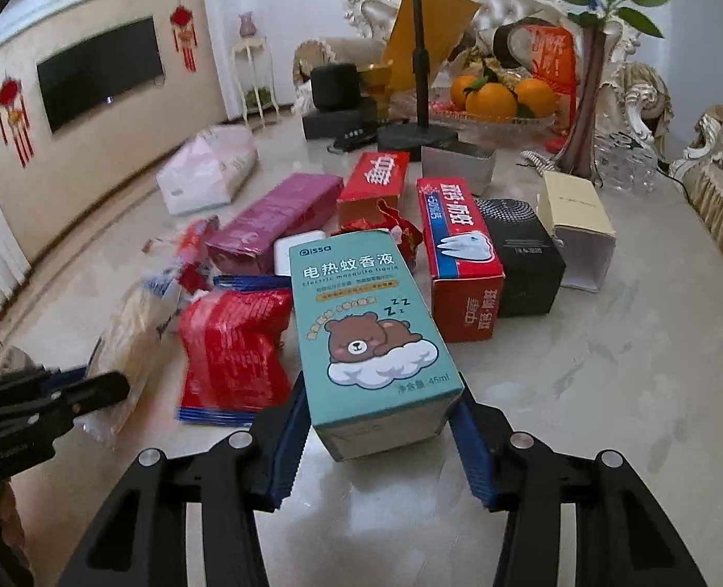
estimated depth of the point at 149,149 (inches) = 91.3
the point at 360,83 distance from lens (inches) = 17.9
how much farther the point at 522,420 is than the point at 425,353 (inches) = 1.3
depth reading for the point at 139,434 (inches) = 5.6
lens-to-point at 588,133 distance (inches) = 10.4
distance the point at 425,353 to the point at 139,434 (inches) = 6.8
